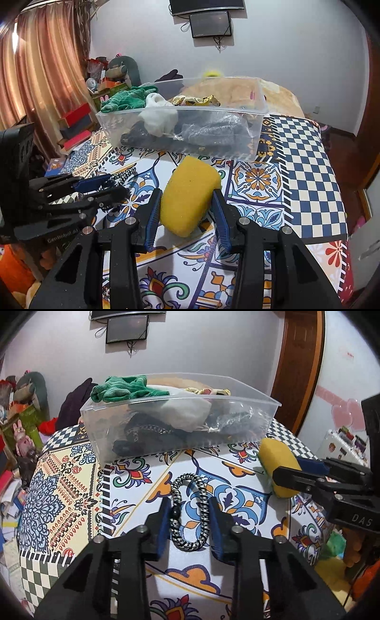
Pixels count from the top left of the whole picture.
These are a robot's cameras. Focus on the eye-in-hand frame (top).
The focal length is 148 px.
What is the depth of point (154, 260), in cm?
10.7
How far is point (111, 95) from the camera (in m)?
1.372
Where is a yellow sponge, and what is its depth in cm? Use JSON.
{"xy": [189, 196], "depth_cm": 10.6}
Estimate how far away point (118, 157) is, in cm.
23.7
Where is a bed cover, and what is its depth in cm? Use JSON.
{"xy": [308, 171], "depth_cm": 14.4}
